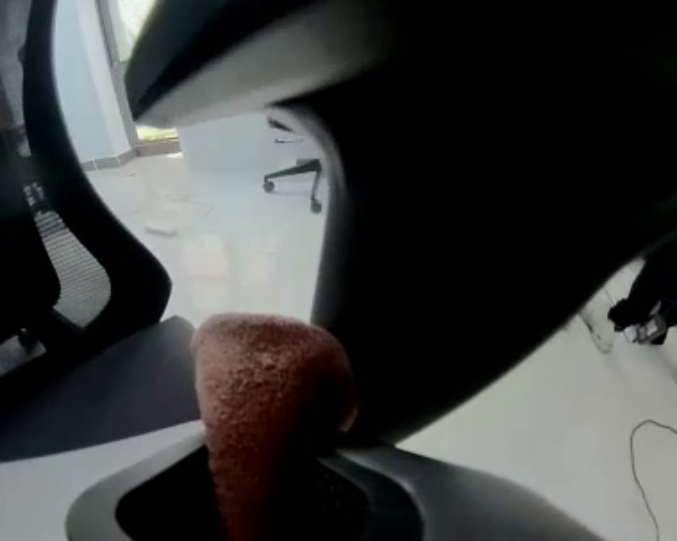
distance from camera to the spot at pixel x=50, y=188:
0.14 m
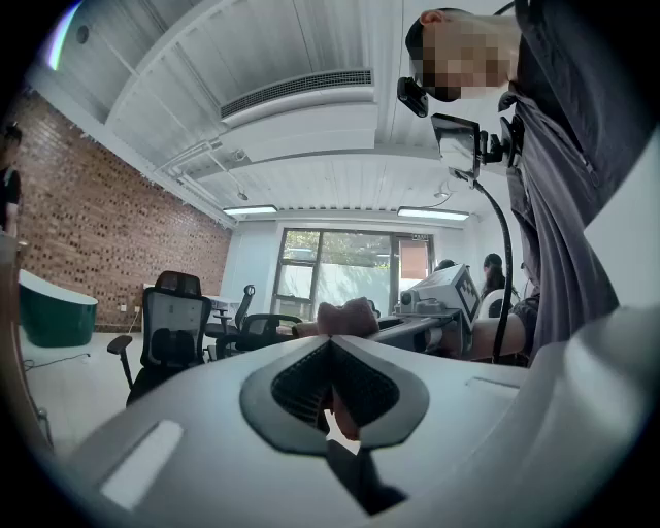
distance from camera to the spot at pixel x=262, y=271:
3.30 m
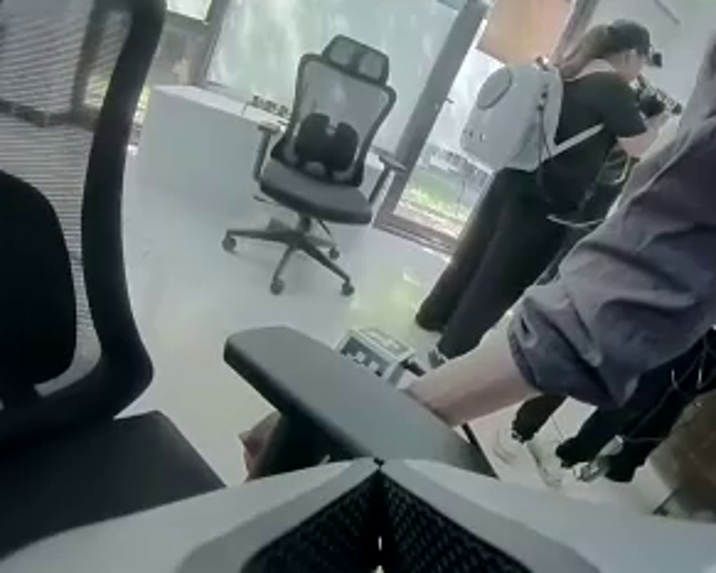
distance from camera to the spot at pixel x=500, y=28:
2.31 m
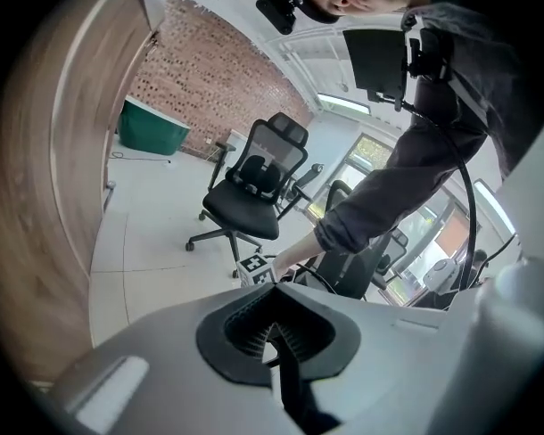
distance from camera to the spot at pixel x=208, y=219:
1.23 m
